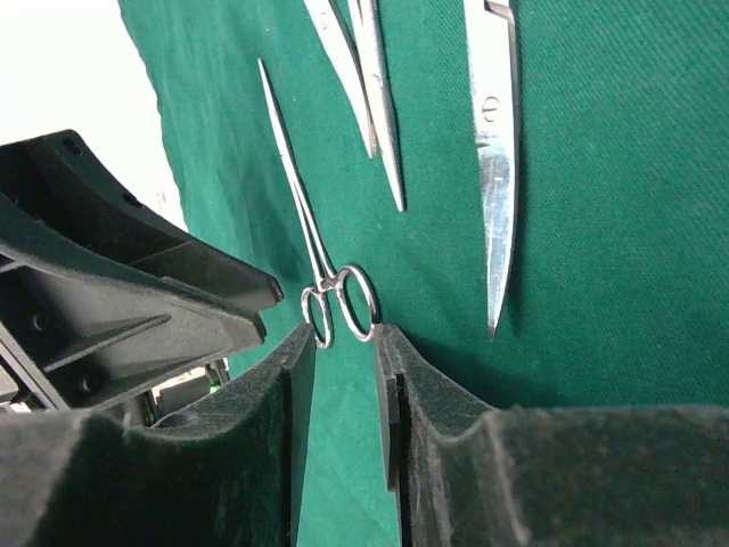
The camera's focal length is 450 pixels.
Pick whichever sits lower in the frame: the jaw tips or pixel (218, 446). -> Pixel (218, 446).
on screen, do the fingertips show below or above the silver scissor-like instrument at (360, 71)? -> Below.
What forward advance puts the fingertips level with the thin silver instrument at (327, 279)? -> About 0.03 metres.
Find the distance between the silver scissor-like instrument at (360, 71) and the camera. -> About 0.13 metres.
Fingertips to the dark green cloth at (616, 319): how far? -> About 0.09 metres.
